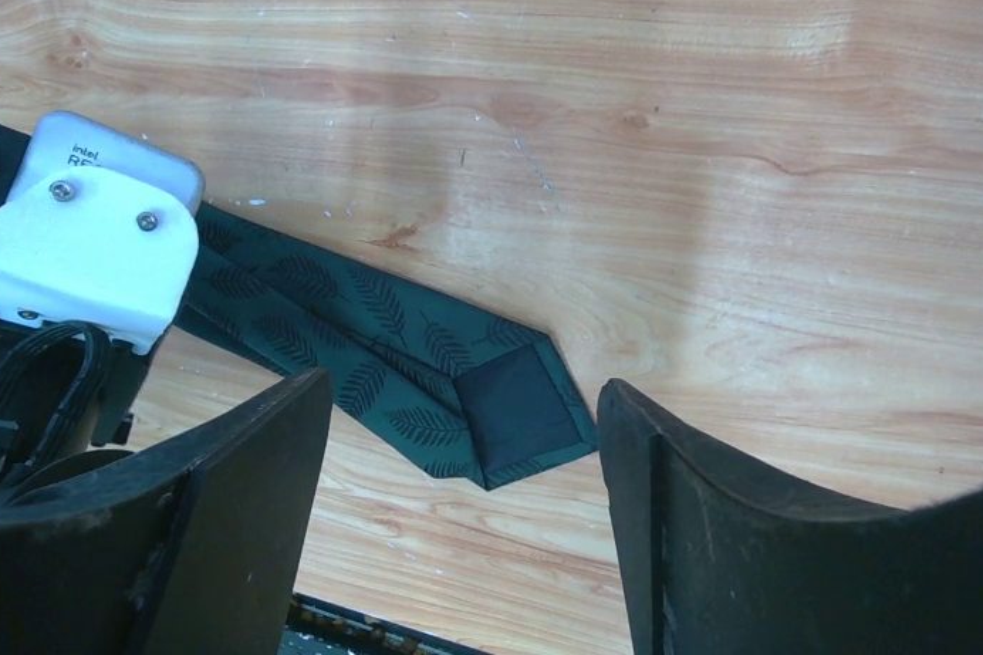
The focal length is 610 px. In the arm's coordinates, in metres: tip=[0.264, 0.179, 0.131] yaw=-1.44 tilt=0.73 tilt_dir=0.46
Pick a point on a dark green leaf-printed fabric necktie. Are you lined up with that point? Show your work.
Dark green leaf-printed fabric necktie: pixel (451, 378)
Where the gripper would land if it went straight down: (549, 301)
Offset right in the image ≈ -0.043 m
Offset up in the image ≈ -0.037 m
Image right, in the arm's axes = (cos(yaw), sin(yaw)) = (cos(-1.44), sin(-1.44)) = (0.130, -0.991)
Image up, in the arm's axes = (-sin(yaw), cos(yaw)) = (0.991, 0.130)
Move = offset right × image right + offset up × image up = -0.043 × (0.130, -0.991) + (-0.037) × (0.991, 0.130) = (-0.042, 0.038) m
Goal = tip + move = (0.264, 0.179) + (-0.042, 0.038) = (0.222, 0.217) m
Distance to move = √((-0.042)² + 0.038²) = 0.057 m
Lined up (within 0.02 m)? 0.057 ≥ 0.02, so no
